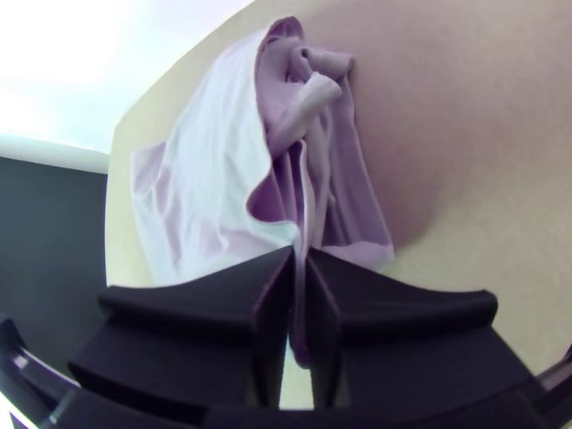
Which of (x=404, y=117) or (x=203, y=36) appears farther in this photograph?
(x=203, y=36)

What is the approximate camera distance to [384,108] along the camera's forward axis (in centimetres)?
15.6

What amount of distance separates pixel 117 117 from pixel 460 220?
0.796 metres

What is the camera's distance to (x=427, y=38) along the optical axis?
13.2cm

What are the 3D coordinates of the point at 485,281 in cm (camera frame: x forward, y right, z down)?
(11.5, 10.5, 4.0)

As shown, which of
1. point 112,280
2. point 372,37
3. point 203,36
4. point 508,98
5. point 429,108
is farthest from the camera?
point 112,280

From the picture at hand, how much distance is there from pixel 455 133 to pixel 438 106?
0.79 inches

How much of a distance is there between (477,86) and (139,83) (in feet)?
1.915

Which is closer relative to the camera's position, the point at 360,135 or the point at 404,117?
the point at 404,117

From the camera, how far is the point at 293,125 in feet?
0.394

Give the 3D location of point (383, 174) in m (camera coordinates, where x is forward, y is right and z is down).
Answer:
(0.158, 0.059, -0.024)

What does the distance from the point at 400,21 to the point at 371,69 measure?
45mm

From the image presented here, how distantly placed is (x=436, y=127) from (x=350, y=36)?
101 mm

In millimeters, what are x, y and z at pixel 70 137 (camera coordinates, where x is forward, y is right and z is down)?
(742, -800, -249)

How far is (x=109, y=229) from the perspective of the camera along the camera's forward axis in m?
0.620

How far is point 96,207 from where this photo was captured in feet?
4.662

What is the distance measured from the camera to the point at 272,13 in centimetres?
23.2

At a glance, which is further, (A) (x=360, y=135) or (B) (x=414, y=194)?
(A) (x=360, y=135)

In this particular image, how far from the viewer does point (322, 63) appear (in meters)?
0.155

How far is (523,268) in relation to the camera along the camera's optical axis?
0.328 ft

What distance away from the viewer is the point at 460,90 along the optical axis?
12.2cm

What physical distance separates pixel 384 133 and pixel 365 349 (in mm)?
145

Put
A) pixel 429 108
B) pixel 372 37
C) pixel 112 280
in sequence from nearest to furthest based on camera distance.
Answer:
pixel 429 108 < pixel 372 37 < pixel 112 280
